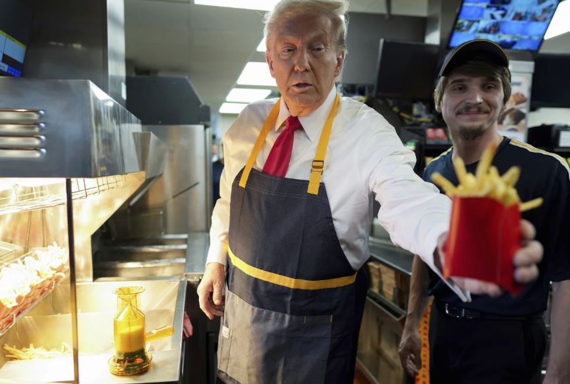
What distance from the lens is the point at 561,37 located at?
18.1 ft

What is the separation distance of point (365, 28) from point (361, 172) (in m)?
2.95

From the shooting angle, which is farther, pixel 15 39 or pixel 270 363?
pixel 15 39

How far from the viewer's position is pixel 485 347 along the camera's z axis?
55.4 inches

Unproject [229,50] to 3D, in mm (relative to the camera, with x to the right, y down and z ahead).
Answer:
(-812, -2057, 5883)

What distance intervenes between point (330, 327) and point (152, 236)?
2475 millimetres

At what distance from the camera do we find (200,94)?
9.59m

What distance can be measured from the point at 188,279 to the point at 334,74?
1.32m

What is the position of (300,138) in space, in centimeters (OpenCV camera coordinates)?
(5, -18, 135)

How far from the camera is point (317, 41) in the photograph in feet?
4.09

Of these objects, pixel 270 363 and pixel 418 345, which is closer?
pixel 270 363

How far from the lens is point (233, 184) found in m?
1.42

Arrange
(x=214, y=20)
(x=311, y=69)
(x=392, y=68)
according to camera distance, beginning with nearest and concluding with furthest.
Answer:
(x=311, y=69), (x=392, y=68), (x=214, y=20)

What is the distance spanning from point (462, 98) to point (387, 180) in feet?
2.13

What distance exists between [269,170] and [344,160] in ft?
0.82

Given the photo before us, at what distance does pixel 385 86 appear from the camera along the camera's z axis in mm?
3289

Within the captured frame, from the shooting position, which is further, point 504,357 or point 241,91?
point 241,91

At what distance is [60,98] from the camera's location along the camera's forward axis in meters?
0.82

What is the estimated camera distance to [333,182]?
4.04 ft

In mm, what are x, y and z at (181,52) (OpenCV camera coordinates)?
(-1531, -2065, 5988)

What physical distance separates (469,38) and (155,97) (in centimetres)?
271

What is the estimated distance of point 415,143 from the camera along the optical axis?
3152 mm

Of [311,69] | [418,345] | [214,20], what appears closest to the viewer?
[311,69]
